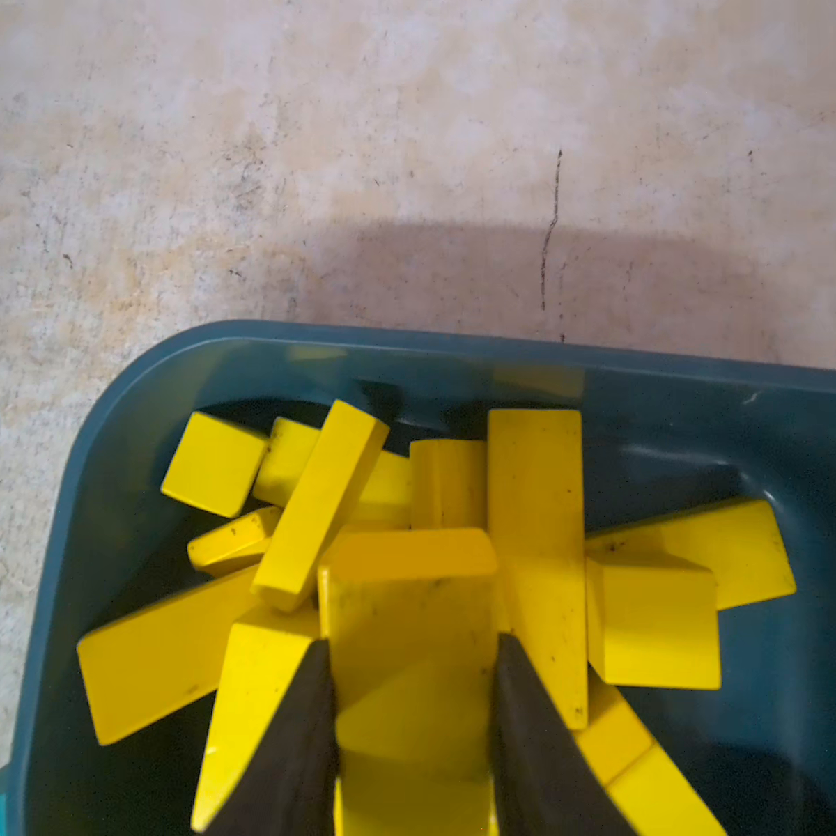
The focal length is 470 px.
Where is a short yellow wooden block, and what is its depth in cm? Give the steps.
Pixel: (152, 660)
Edge pixels: (155, 604), (196, 698)
Size in pixels = √((196 − 155)² + (698 − 604)²) = 103 px
Physical size ≈ 3.0 cm
Distance = focal length × physical size / size in pixels = 470 × 3.0 / 103 = 13.7 cm
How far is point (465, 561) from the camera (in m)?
0.082
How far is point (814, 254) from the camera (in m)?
0.185
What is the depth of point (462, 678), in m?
0.079
